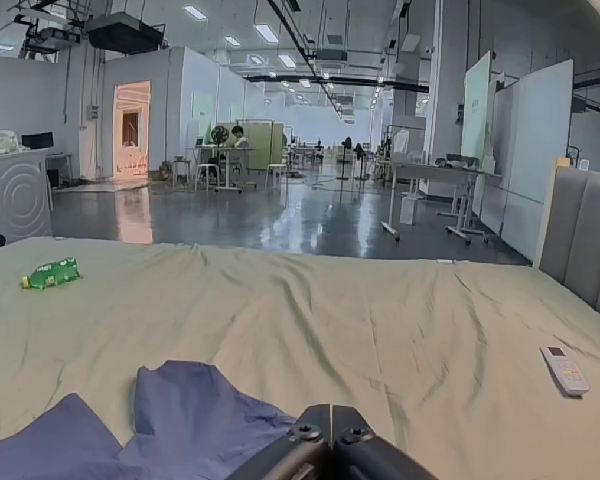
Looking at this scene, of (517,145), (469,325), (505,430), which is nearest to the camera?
(505,430)

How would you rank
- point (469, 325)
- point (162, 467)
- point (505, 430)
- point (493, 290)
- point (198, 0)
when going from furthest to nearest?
point (198, 0), point (493, 290), point (469, 325), point (505, 430), point (162, 467)

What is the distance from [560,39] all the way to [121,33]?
912.6 cm

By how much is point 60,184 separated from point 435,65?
7.705 meters

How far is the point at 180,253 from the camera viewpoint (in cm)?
97.1

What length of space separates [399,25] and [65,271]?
24.546 feet

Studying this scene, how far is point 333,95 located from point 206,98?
110.37 inches

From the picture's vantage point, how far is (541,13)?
471.4 centimetres

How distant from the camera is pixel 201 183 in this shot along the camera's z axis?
598.8 cm

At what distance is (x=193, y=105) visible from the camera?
674.7 cm

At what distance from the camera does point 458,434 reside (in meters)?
0.333

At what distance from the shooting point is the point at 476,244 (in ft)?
10.149

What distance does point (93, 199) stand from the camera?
508.0 cm

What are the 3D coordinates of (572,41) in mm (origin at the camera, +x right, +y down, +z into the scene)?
(5822, -4634, 4901)

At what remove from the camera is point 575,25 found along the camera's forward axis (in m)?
4.597

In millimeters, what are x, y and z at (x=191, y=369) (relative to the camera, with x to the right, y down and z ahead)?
(-157, 178, 435)

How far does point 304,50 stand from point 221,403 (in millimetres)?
8012

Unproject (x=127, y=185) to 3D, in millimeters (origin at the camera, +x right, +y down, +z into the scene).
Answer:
(-3427, -1125, 6121)

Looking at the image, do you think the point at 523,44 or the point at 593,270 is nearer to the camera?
the point at 593,270

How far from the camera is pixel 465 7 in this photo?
15.011 ft

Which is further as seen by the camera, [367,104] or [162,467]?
[367,104]

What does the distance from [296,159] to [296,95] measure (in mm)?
1436

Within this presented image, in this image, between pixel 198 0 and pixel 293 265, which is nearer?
pixel 293 265
